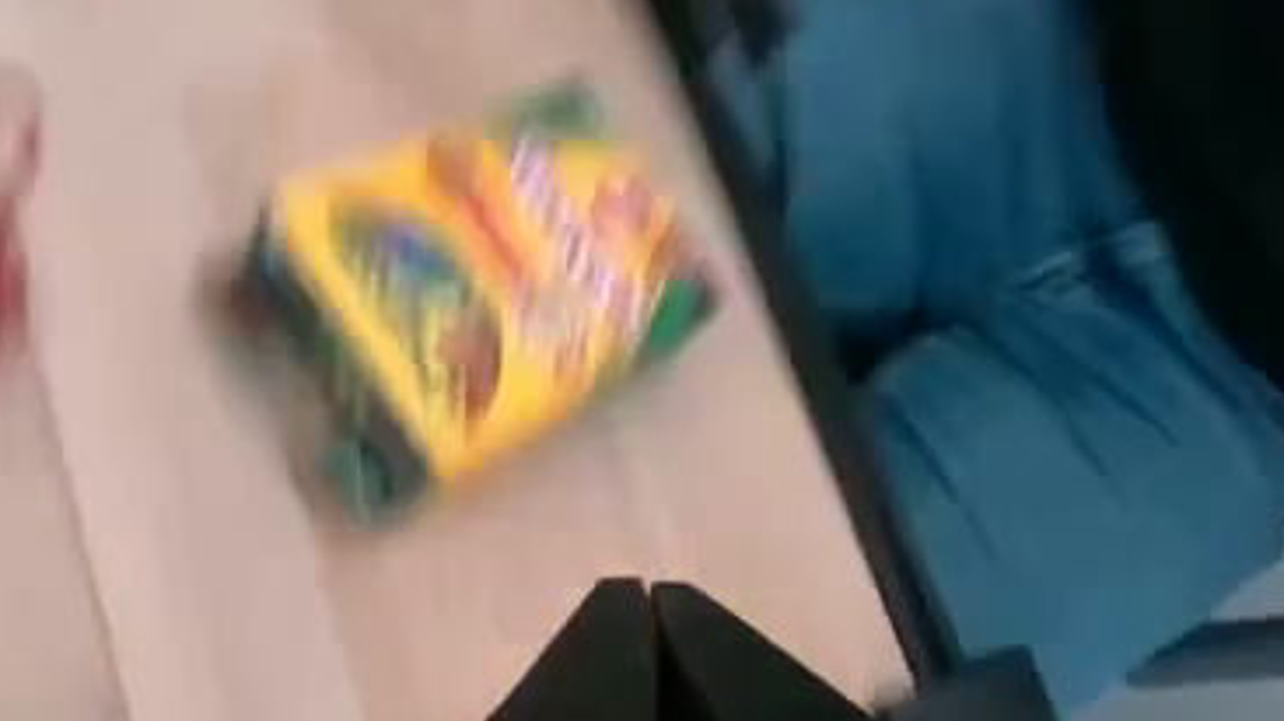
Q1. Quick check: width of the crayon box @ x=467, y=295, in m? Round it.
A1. I'd say 0.10 meters.

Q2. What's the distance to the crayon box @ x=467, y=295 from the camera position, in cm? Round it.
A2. Around 26 centimeters.

